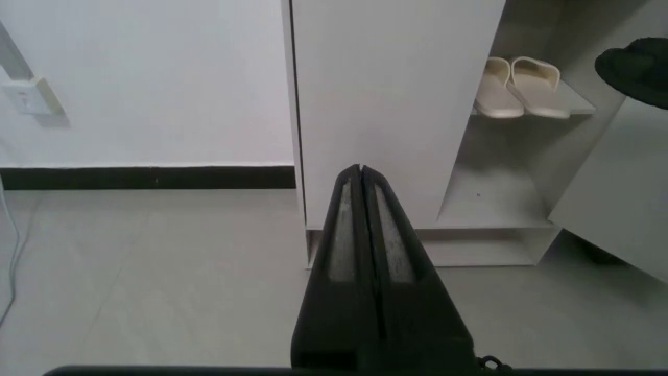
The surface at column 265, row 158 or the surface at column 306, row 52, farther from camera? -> The surface at column 265, row 158 is further.
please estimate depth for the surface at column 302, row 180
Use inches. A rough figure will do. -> I'd estimate 21 inches.
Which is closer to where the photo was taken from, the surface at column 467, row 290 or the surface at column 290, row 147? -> The surface at column 467, row 290 is closer.
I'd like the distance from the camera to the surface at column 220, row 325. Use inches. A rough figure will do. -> About 26 inches.
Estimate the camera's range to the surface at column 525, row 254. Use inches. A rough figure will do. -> Approximately 30 inches.
